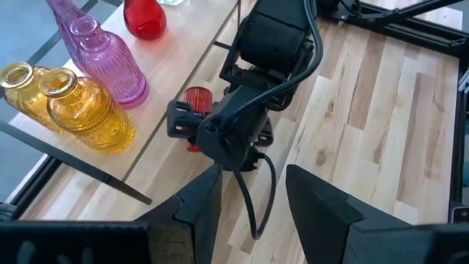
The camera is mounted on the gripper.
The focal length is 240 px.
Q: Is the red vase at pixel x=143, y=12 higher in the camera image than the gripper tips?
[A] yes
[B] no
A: [A] yes
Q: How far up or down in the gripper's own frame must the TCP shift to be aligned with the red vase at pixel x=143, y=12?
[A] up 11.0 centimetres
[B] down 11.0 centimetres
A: [A] up 11.0 centimetres
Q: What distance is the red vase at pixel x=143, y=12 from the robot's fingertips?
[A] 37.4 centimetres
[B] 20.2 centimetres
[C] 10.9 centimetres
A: [A] 37.4 centimetres
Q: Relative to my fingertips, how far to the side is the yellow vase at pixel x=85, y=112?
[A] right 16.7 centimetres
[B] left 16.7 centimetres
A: [B] left 16.7 centimetres
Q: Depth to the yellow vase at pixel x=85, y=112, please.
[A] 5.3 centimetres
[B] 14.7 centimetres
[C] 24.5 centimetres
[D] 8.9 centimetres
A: [C] 24.5 centimetres
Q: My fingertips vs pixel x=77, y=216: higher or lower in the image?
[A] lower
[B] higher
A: [B] higher
